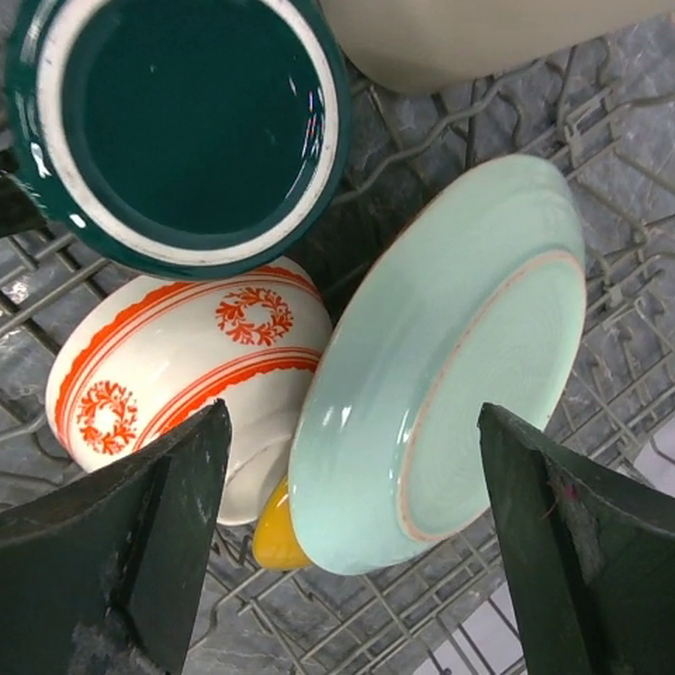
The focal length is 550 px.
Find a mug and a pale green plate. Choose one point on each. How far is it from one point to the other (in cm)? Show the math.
Mug: pixel (168, 348), depth ≈ 16.8 cm
Pale green plate: pixel (464, 317), depth ≈ 18.1 cm
Offset in the image plane ≈ 9.4 cm
Depth offset = 18.1 - 16.8 = 1.3 cm
Distance = sqrt(offset in the image plane^2 + depth offset^2) = sqrt(9.4^2 + 1.3^2) = 9.5 cm
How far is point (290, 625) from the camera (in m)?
0.34
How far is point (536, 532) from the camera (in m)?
0.10
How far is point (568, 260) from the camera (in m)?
0.22
